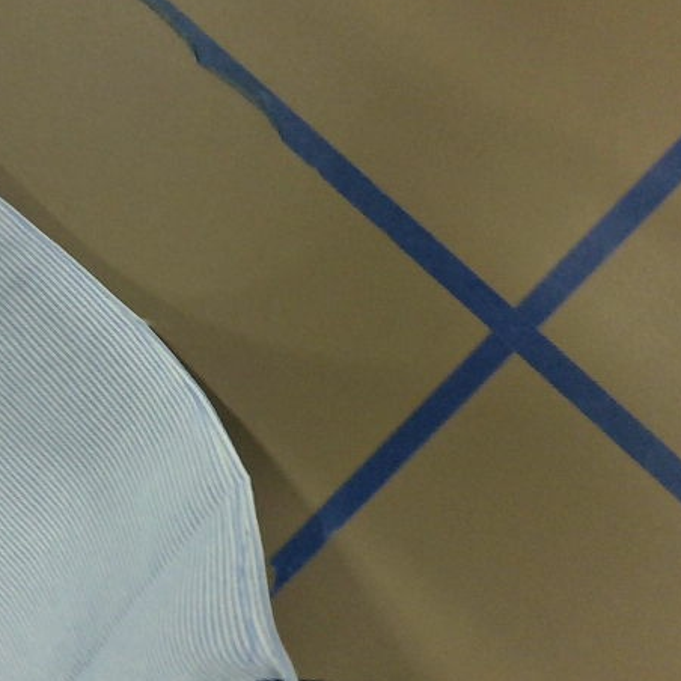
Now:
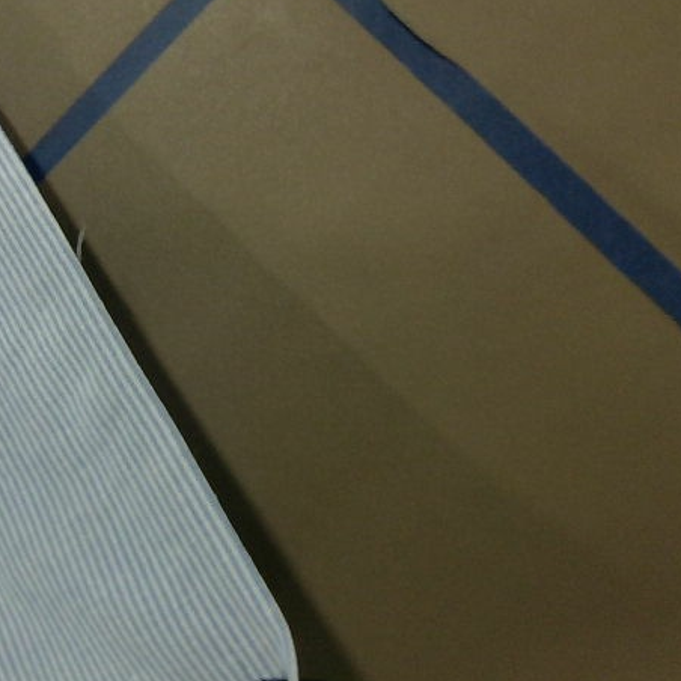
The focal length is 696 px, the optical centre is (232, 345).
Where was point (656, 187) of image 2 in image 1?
out of view
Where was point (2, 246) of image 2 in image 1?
out of view
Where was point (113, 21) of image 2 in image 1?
out of view
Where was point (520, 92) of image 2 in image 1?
out of view
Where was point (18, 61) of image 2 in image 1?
out of view
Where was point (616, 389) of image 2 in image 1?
out of view
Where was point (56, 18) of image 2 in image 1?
out of view
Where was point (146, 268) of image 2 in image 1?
out of view
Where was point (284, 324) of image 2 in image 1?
out of view
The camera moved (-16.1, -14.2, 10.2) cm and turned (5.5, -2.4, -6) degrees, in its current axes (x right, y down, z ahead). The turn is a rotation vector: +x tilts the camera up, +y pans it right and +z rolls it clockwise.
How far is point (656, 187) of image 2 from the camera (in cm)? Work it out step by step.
Match in image 1: out of view, so can't triangulate
Estimated depth: about 17.3 cm
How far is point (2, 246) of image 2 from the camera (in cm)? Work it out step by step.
Match in image 1: out of view, so can't triangulate
Estimated depth: about 21.3 cm
